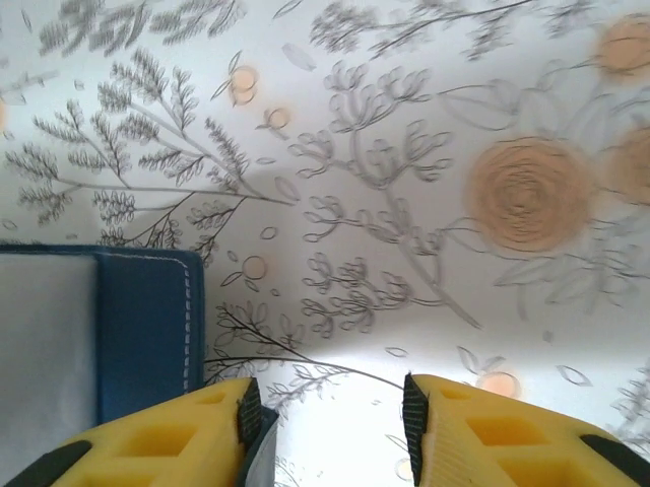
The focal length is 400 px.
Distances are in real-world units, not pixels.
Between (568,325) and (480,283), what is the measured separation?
0.101 ft

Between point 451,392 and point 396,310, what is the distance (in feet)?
0.192

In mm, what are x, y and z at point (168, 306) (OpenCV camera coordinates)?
(-53, 21, 132)

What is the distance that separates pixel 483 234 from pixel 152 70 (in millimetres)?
137

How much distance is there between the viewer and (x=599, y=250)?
128 millimetres

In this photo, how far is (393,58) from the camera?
5.39 inches

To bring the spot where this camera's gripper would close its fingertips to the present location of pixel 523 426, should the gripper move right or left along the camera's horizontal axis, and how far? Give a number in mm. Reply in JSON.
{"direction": "right", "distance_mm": 33}

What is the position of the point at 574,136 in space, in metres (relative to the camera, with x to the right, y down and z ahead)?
(0.080, -0.035, 0.128)

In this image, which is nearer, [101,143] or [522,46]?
[522,46]

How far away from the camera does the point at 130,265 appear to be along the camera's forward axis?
136mm

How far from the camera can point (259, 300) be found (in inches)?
5.74

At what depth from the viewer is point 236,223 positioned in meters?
0.147

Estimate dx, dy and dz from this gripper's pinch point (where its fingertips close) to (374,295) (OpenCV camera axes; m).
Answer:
(0.015, -0.017, 0.046)

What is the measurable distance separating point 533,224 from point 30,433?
16.4cm

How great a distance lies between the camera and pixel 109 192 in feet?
0.508

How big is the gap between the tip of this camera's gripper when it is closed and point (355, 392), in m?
0.051

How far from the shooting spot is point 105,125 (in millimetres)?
155

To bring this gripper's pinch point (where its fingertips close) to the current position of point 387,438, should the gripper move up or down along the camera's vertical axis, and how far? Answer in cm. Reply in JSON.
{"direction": "down", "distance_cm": 3.3}

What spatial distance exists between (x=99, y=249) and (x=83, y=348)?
1.46 inches

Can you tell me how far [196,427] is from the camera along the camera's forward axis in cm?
6.8

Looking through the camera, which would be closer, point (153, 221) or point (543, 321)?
point (543, 321)

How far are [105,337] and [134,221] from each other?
0.146 feet

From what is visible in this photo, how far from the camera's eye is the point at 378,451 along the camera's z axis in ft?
0.458

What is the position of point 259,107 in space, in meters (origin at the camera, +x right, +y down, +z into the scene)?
(-0.025, -0.050, 0.145)

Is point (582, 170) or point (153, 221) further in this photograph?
point (153, 221)
